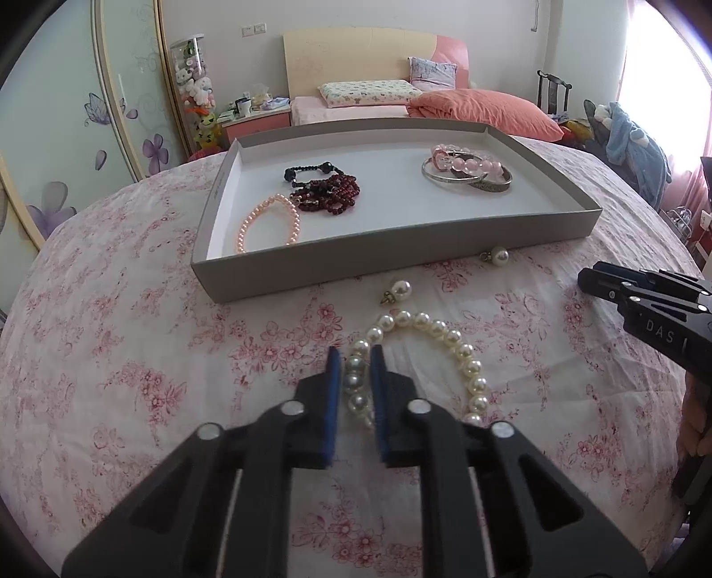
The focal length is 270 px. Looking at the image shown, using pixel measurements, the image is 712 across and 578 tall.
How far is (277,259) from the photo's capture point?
0.13 metres

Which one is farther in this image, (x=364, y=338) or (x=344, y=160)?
(x=344, y=160)

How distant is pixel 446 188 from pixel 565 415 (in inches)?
8.00

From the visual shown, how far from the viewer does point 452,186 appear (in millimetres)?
229

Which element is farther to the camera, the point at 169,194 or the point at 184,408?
the point at 169,194

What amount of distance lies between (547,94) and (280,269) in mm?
2796

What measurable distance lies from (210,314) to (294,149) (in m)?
0.21

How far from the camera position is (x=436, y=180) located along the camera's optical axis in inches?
9.20

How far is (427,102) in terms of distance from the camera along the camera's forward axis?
1.06 meters

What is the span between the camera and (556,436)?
0.09 m

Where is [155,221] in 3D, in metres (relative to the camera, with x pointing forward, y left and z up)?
(0.214, 0.200, 0.069)

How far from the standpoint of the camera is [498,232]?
0.509 ft

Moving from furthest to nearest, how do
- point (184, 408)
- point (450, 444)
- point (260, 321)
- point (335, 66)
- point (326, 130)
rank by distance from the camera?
point (335, 66) → point (326, 130) → point (260, 321) → point (184, 408) → point (450, 444)

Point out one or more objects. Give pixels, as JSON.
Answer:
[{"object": "black bead string", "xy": [312, 171]}, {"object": "white pearl bead bracelet", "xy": [463, 351]}]

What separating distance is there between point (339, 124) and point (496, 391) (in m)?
0.29

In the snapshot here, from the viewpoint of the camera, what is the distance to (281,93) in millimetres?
1588

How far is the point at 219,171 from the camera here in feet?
0.64

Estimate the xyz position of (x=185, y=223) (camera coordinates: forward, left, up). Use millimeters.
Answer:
(207, 152, 60)
